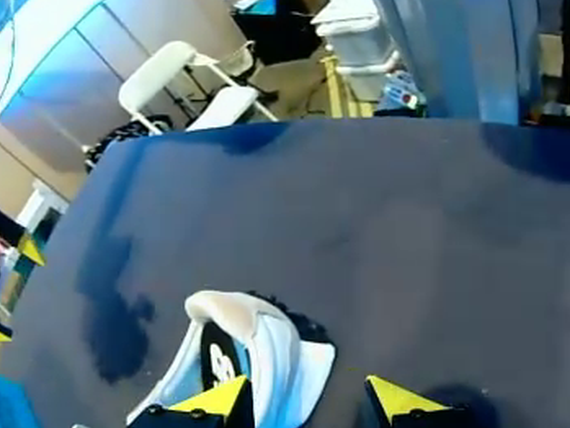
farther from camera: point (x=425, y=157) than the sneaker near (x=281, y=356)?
Yep.
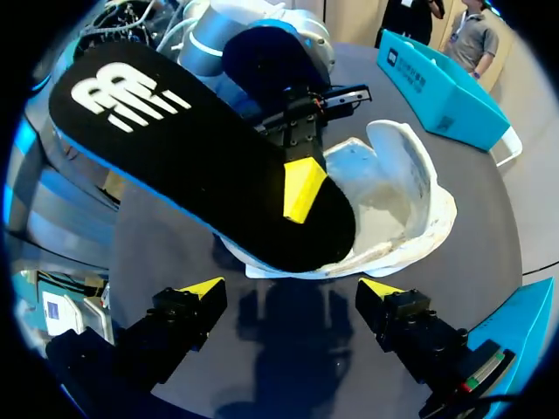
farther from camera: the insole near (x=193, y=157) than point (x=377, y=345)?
Nope.
